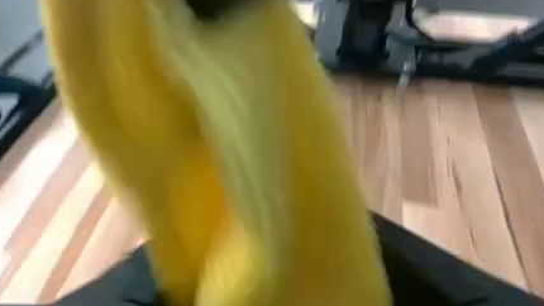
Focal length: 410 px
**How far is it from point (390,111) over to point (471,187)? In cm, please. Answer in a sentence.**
The real-world distance between point (390,111) and point (471,187) is approximately 12.5 cm.

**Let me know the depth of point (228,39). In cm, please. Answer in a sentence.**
In this image, the depth of point (228,39) is roughly 5.6 cm.

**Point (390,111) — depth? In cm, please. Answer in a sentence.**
The distance from the camera to point (390,111) is 47.9 cm.

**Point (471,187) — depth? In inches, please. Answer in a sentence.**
Point (471,187) sits 15.8 in from the camera.

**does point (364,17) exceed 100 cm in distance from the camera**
No

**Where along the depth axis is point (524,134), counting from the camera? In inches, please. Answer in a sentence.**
Point (524,134) is at a depth of 17.9 in.

